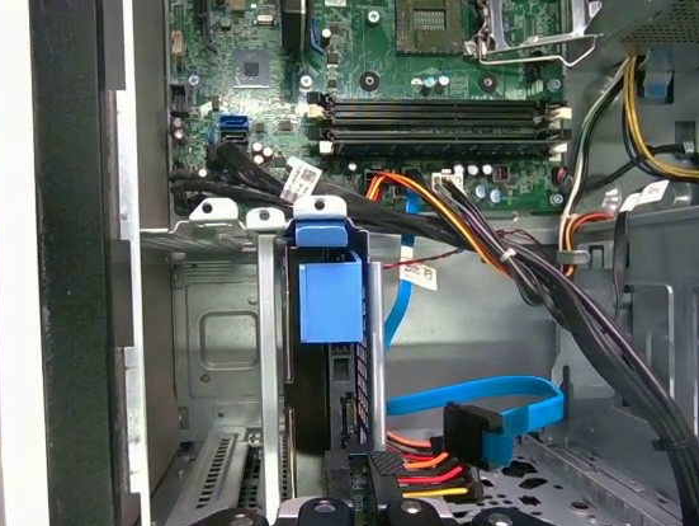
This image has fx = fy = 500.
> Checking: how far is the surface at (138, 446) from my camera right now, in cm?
About 14.7 cm
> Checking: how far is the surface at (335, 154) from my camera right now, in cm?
About 30.2 cm
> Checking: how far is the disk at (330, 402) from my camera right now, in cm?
About 17.0 cm
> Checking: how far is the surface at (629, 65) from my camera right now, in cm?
About 32.2 cm
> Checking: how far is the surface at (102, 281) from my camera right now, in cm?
About 14.1 cm
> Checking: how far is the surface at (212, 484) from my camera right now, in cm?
About 22.7 cm
